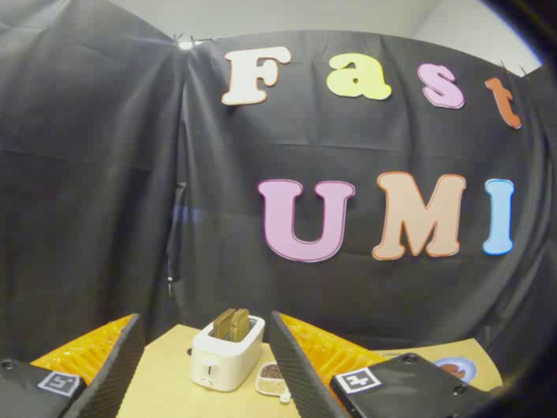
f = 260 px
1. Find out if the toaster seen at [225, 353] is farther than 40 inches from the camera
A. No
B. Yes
A. No
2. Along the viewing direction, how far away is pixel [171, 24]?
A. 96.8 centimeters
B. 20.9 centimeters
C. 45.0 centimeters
A. 96.8 centimeters
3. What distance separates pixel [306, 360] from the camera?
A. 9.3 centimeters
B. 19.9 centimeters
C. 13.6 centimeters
A. 9.3 centimeters
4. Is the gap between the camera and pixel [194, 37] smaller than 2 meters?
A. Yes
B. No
A. Yes
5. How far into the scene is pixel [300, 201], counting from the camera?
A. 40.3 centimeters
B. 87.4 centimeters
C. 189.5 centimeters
B. 87.4 centimeters
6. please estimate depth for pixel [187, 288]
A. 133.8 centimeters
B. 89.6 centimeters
B. 89.6 centimeters
